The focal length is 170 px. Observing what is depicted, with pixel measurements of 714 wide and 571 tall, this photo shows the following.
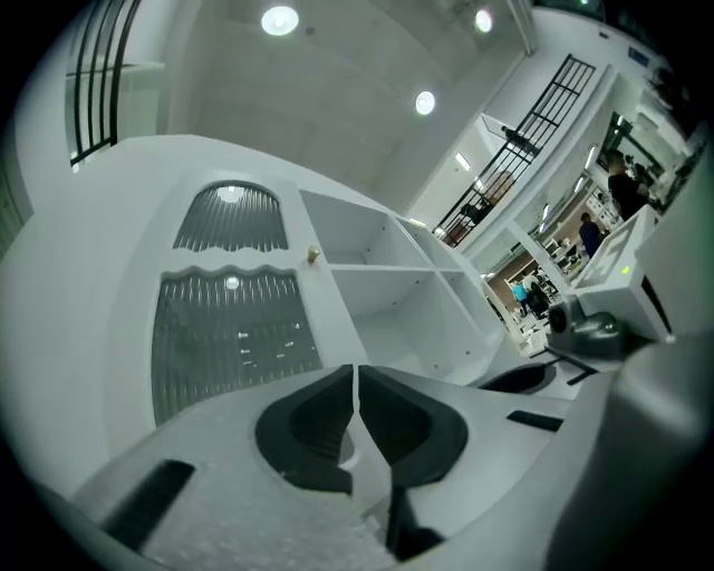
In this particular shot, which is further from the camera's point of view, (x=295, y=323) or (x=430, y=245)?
(x=430, y=245)

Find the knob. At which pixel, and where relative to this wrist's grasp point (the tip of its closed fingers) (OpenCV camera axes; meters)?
(312, 255), offset (-0.077, -0.096, 0.149)

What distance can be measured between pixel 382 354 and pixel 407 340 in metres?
0.141

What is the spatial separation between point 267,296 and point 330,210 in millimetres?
446

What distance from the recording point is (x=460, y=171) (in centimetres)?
407.8

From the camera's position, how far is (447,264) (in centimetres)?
75.0

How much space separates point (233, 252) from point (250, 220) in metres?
0.095

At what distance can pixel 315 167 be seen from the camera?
3455 millimetres

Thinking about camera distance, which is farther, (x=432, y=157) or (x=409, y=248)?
(x=432, y=157)

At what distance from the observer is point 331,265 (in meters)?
0.306

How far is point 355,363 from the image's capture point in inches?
7.70

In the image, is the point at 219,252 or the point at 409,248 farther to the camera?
the point at 409,248

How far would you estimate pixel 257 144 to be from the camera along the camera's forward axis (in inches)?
100.01

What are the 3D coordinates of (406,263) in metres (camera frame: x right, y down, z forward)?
(0.185, -0.071, 0.610)

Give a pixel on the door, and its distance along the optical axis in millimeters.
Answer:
(229, 334), 154 millimeters

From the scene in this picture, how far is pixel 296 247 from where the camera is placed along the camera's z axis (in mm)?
273

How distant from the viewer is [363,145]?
10.967ft

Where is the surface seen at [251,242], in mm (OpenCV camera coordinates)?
(-167, -64, 239)

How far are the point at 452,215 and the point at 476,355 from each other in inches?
188.67
